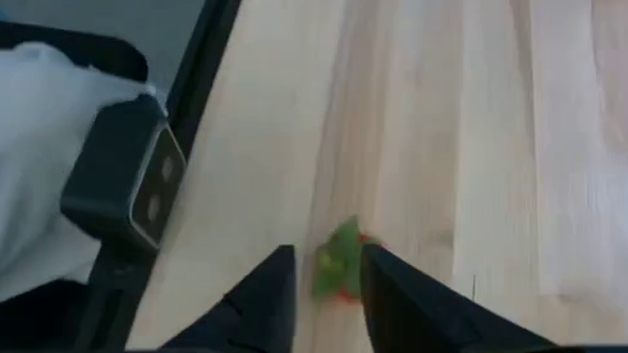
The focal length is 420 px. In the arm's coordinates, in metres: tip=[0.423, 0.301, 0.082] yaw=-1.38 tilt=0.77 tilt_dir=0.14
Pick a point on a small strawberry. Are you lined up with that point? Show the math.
Small strawberry: at (340, 265)
Going straight down, the gripper lands at: (309, 313)
Gap right in the image: about 0.016 m
Gap up in the image: about 0.022 m
Image right, in the arm's axes = (cos(yaw), sin(yaw)) = (cos(-1.38), sin(-1.38)) = (0.190, -0.982)
Image up, in the arm's axes = (-sin(yaw), cos(yaw)) = (0.982, 0.190)
Move = gap right * image right + gap up * image up = 0.016 * (0.190, -0.982) + 0.022 * (0.982, 0.190) = (0.025, -0.012) m
New position = tip + move = (0.423, 0.301) + (0.025, -0.012) = (0.448, 0.289) m
Distance to move = sqrt(0.025^2 + (-0.012)^2) = 0.028 m
Lined up (within 0.02 m)? 0.028 >= 0.02, so no
